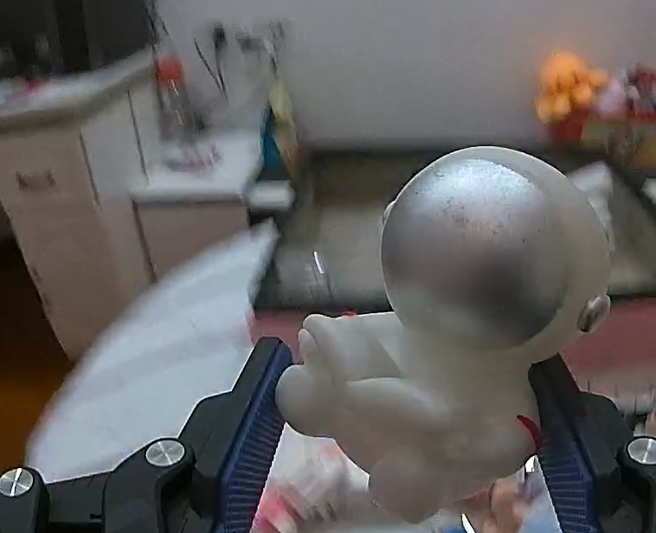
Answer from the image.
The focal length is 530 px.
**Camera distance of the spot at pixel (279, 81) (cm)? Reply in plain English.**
The spot at pixel (279, 81) lies at roughly 139.9cm from the camera.

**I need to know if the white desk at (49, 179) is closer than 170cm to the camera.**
yes

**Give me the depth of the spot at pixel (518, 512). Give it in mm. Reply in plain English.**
Seen from the camera, the spot at pixel (518, 512) lies at a depth of 188mm.

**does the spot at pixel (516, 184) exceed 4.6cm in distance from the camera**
yes

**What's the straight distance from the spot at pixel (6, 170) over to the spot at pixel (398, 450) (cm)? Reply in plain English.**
In the real scene, the spot at pixel (6, 170) and the spot at pixel (398, 450) are separated by 125.0cm, point to point.

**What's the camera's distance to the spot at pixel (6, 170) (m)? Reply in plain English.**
The estimated depth of the spot at pixel (6, 170) from the camera is 1.053m.

